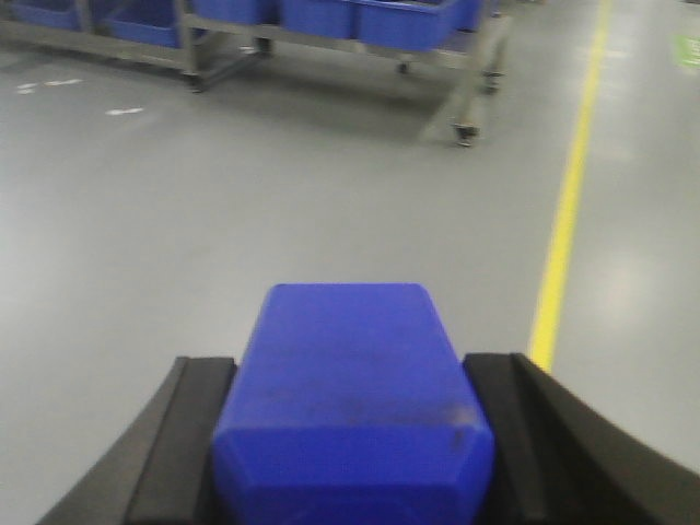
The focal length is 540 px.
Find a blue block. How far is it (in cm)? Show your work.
Location: (353, 421)
Endpoints: (225, 404), (479, 404)
Size in pixels = 479 - 225 = 254 px
Actual size ≈ 4.2 cm
Depth = focal length · actual size / size in pixels = 540 · 4.2 / 254 = 8.9 cm
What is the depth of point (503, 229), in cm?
192.4
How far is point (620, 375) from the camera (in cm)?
131.9
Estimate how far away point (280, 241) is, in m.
1.903
